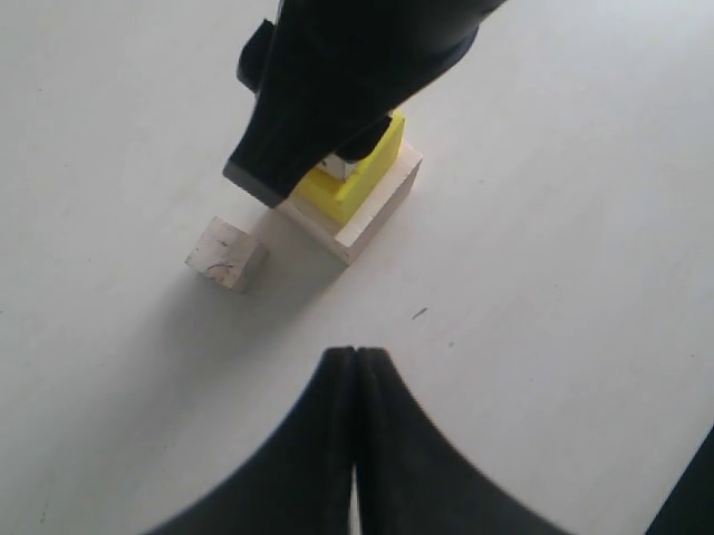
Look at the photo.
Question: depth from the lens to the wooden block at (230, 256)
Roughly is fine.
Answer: 386 mm

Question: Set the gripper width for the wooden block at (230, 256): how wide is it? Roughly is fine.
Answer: 46 mm

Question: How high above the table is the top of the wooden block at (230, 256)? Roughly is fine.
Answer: 39 mm

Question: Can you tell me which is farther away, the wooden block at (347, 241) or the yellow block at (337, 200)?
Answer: the wooden block

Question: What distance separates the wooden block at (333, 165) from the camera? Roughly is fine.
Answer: 262 mm

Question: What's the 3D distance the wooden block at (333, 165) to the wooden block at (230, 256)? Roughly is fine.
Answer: 154 mm

